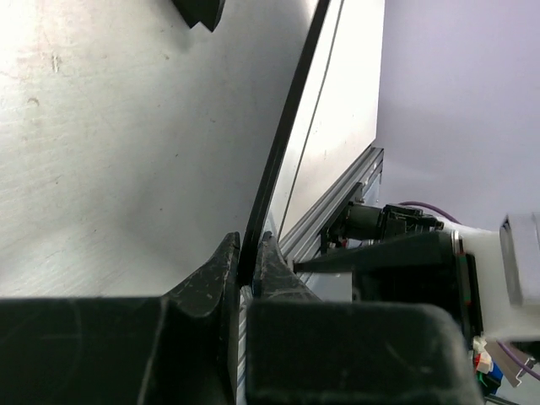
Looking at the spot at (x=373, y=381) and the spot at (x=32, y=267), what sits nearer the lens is the spot at (x=373, y=381).
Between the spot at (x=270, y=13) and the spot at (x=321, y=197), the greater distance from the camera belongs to the spot at (x=321, y=197).
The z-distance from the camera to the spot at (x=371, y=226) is 541 mm.
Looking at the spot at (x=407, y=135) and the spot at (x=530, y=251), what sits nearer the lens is the spot at (x=530, y=251).
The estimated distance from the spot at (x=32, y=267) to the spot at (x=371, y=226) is 483 mm.
